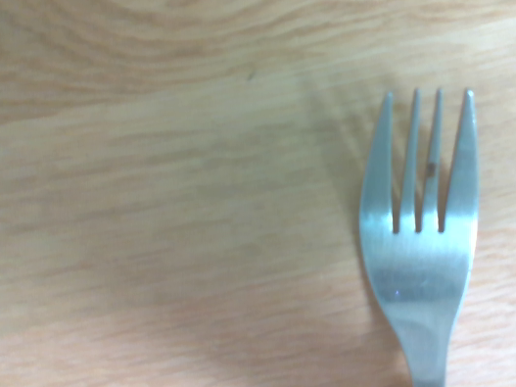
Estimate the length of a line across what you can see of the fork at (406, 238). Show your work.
True span ≈ 2.7 cm
Edge pixels: (360, 238), (475, 238)
Span in the image = 475 - 360 = 115 px
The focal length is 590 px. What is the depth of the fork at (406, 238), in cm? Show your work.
Depth = focal length · true span / span in the image = 590 · 2.7 / 115 = 13.9 cm
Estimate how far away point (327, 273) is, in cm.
14.5
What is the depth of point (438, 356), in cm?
14.0
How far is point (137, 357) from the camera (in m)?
0.145
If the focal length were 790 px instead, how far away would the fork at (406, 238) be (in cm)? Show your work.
Depth = focal length · true span / span in the image = 790 · 2.7 / 115 = 18.5 cm
